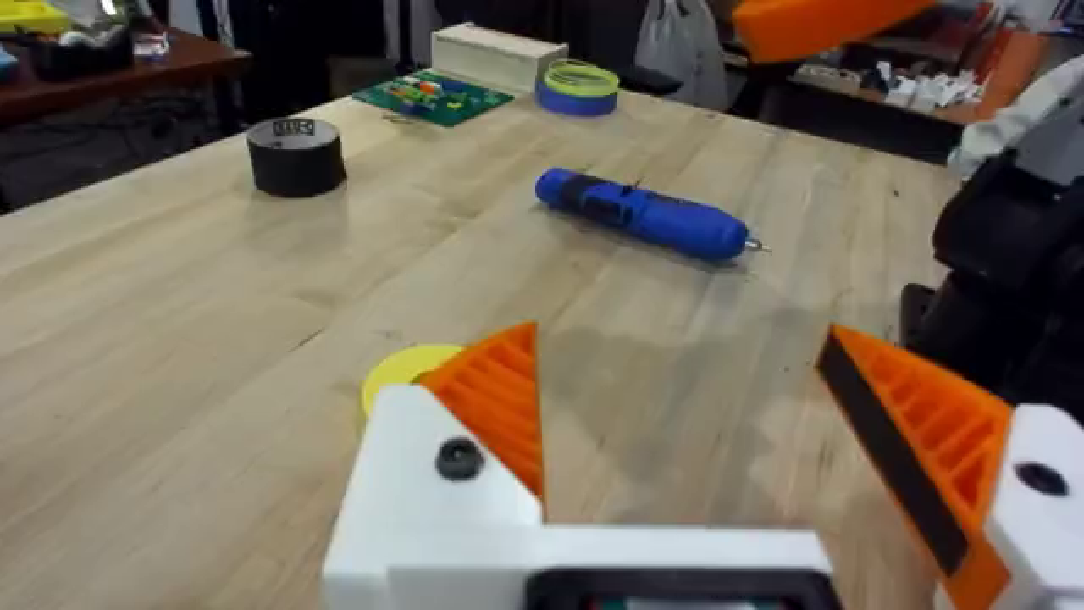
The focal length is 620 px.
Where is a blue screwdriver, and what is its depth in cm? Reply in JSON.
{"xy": [644, 214], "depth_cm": 55.8}
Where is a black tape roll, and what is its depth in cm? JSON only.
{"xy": [298, 156], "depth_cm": 56.2}
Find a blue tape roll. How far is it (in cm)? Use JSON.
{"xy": [580, 105], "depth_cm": 84.1}
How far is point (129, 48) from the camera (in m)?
1.115
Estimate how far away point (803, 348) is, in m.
0.472
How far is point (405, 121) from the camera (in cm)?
76.9
